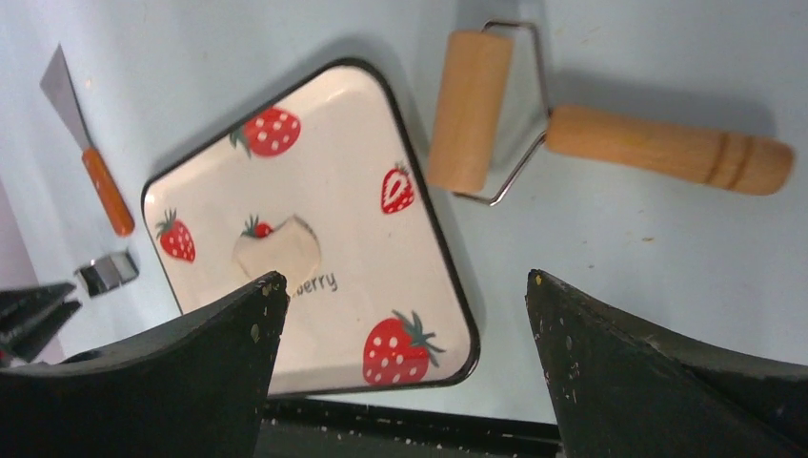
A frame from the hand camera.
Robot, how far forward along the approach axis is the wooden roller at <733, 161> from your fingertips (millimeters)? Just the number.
70
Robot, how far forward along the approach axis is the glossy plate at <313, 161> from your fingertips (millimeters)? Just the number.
186
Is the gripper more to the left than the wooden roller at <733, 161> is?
yes
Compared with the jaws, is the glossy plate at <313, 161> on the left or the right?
left
